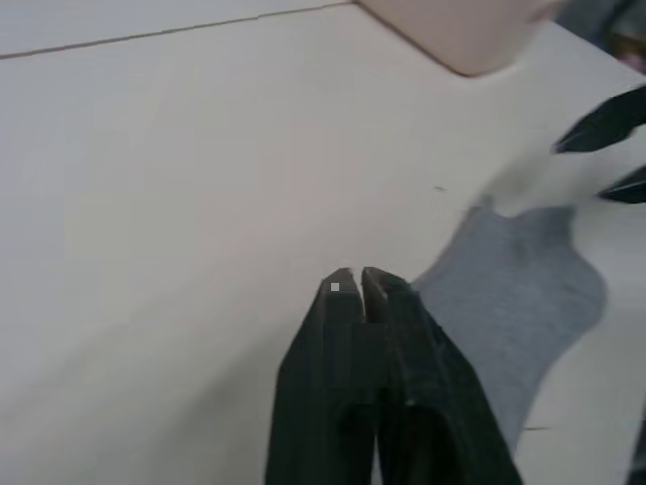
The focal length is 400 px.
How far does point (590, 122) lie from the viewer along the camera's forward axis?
0.211 meters

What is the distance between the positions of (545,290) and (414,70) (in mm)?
231

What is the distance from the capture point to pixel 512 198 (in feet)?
0.934

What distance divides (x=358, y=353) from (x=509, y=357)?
0.541 feet

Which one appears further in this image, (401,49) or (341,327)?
(401,49)

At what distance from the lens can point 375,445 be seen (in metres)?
0.061

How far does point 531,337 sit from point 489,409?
173mm

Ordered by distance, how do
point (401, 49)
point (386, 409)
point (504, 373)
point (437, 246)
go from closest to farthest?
point (386, 409) < point (504, 373) < point (437, 246) < point (401, 49)

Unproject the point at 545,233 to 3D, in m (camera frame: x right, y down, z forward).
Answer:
(0.151, -0.005, 0.268)

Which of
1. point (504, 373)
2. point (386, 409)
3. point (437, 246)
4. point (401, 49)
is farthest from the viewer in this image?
point (401, 49)

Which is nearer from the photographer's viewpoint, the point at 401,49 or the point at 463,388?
the point at 463,388

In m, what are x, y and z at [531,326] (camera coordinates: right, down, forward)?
(0.113, 0.046, 0.214)

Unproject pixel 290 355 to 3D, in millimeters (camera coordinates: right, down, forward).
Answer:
(-5, 19, 68)

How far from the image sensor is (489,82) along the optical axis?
0.389 metres

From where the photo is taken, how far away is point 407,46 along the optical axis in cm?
39.0

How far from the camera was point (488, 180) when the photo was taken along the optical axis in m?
0.290

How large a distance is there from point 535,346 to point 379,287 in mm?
167

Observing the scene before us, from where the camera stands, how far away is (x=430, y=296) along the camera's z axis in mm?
209

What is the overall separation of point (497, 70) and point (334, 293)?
0.423 metres

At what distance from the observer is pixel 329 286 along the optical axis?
8.3cm

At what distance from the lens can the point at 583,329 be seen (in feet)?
0.738

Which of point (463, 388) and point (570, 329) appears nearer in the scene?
point (463, 388)

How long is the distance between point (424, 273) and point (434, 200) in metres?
0.062
